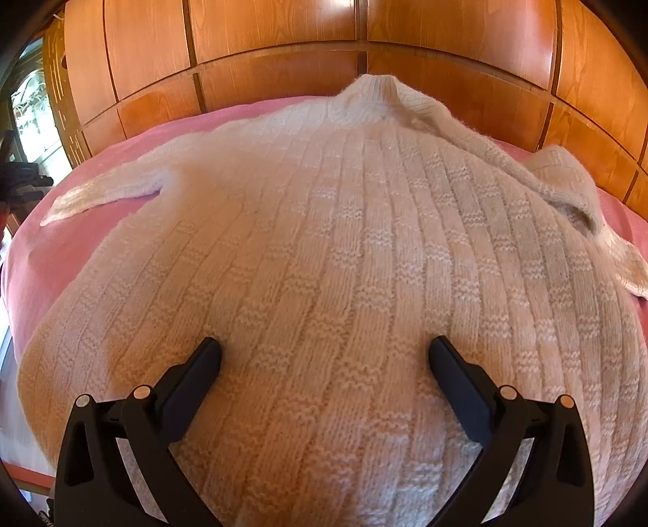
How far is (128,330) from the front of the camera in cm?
9.5

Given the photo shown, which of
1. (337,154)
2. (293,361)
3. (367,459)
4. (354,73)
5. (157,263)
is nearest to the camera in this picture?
(367,459)

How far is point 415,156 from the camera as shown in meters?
0.172

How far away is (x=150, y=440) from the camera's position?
0.038 metres

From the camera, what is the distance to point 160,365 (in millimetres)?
88

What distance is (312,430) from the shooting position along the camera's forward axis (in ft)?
0.251

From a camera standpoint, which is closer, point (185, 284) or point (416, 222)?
point (185, 284)

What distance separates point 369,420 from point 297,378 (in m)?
0.032

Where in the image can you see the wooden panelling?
(275, 36)

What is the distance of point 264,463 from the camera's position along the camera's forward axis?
68 mm

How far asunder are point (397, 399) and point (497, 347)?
0.052 m

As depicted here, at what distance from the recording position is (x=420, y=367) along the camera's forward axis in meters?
0.090

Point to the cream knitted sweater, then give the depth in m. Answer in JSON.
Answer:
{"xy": [344, 243], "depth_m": 0.128}

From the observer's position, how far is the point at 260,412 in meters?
0.082

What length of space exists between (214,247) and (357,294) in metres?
0.080

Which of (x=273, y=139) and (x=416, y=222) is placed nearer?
(x=416, y=222)

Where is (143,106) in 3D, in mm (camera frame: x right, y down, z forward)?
(-488, -449, 429)

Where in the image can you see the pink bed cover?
(60, 267)

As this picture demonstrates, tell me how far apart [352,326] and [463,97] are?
443 mm

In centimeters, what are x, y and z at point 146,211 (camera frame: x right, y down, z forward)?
(-13.8, -4.8, 15.5)
